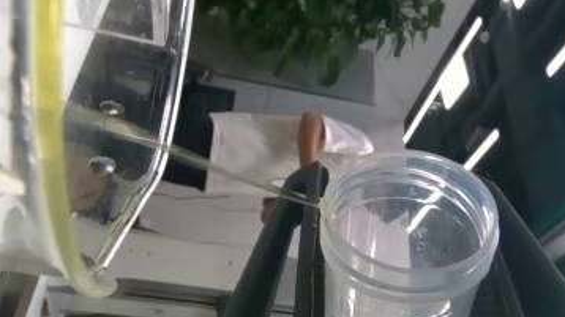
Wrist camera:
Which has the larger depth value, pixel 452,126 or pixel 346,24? pixel 452,126
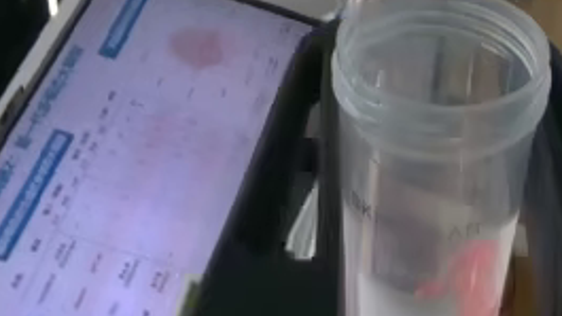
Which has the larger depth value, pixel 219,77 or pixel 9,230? pixel 219,77
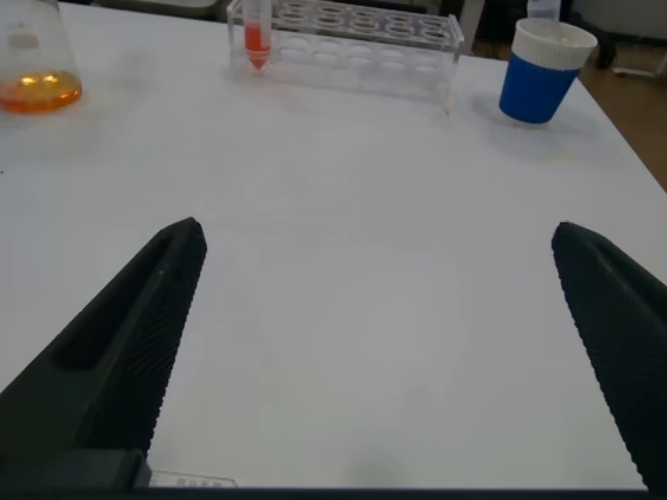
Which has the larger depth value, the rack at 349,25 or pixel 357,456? rack at 349,25
